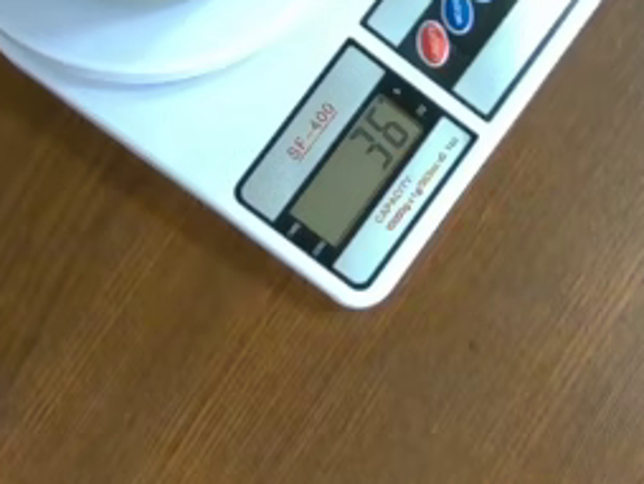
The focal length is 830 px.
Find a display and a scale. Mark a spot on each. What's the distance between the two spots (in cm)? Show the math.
Display: pixel (384, 138), depth: about 28.2 cm
Scale: pixel (320, 89), depth: about 28.0 cm
Gap across the image: about 2.7 cm
Depth gap = 28.2 - 28.0 = 0.2 cm
Straight-line distance = sqrt(gap across the image^2 + depth gap^2) = sqrt(2.7^2 + 0.2^2) = 2.7 cm
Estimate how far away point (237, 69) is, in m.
0.28
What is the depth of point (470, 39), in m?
0.29
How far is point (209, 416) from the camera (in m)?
0.29
